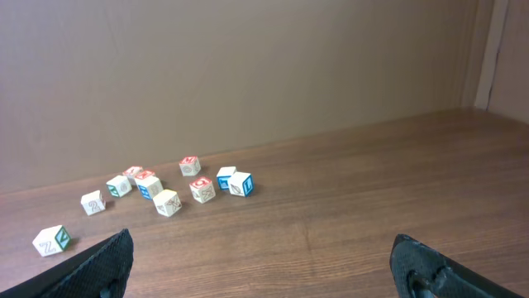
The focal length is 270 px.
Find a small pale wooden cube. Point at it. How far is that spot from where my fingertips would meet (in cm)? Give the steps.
Where the fingertips would meet: at (261, 246), depth ≈ 9.5 cm
Small pale wooden cube: at (52, 239), depth ≈ 39.5 cm
Ahead = object depth − fingertip depth = 39.5 − 9.5 = 30.0 cm
Right of the fingertips ≈ -31.1 cm
Down from the fingertips ≈ 10.1 cm
Total distance = √(ahead² + right² + down²) = √(30.0² + (-31.1)² + 10.1²) = 44.4 cm
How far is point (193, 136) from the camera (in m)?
0.620
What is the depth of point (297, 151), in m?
0.575
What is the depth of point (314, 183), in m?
0.456
